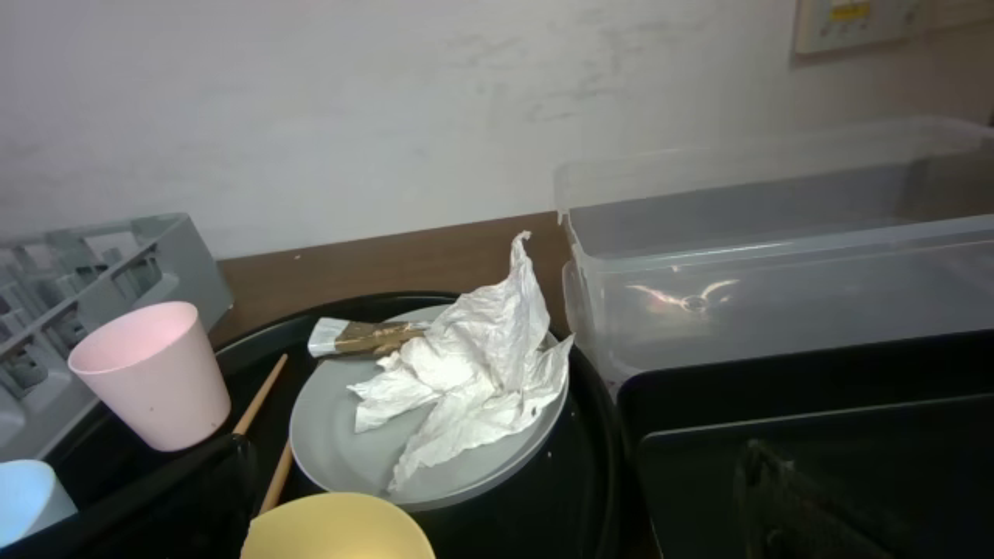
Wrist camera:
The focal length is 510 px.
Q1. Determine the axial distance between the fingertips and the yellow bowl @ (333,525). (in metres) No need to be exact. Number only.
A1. 0.09

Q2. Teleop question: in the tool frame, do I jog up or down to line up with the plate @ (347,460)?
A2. down

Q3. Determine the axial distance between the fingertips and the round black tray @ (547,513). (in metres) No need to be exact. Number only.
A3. 0.12

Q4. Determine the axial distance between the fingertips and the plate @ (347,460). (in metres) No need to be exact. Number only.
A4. 0.17

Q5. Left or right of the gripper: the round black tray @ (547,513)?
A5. right

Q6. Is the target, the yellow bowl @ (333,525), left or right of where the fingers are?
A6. left

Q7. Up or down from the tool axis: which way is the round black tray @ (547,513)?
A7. down

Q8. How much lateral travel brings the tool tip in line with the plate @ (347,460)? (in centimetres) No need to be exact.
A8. left: 9

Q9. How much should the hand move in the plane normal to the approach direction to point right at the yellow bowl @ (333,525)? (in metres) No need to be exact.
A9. left: 0.08 and down: 0.13

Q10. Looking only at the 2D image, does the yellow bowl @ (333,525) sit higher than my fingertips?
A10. no

